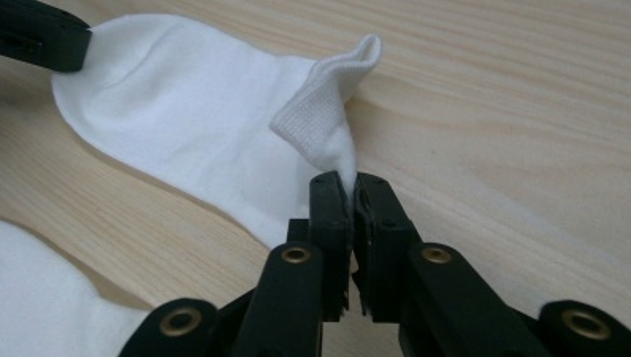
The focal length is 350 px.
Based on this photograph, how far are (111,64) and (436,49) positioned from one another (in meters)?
0.160

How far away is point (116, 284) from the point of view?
0.438 feet

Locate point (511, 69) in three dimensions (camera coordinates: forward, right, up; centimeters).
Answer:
(15.1, 8.7, 4.8)

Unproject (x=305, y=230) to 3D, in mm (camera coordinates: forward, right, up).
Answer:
(84, -2, -13)

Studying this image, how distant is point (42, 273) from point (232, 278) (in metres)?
0.080

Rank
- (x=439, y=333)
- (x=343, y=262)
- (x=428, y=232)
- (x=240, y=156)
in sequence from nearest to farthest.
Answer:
(x=439, y=333)
(x=343, y=262)
(x=428, y=232)
(x=240, y=156)

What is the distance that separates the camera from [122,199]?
150 millimetres

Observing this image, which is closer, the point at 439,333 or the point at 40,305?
the point at 439,333

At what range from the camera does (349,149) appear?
3.95 inches

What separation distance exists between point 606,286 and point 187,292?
0.143 meters

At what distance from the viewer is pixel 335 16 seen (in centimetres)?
17.9

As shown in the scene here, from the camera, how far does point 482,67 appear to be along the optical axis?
15.3cm

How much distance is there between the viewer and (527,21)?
0.529 ft

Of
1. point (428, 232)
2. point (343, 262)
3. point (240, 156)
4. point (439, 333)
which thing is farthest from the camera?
point (240, 156)

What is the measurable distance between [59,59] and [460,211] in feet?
0.620

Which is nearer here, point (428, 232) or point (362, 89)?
point (428, 232)

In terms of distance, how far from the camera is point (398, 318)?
7.5 centimetres

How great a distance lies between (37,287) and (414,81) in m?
0.179

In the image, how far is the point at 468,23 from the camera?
166 millimetres

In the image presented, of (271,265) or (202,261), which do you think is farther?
(202,261)

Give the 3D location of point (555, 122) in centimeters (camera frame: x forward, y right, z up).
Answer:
(13.7, 9.7, 2.2)

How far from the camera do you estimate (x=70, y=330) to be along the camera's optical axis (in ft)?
0.421

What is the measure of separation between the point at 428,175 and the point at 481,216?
0.95 inches
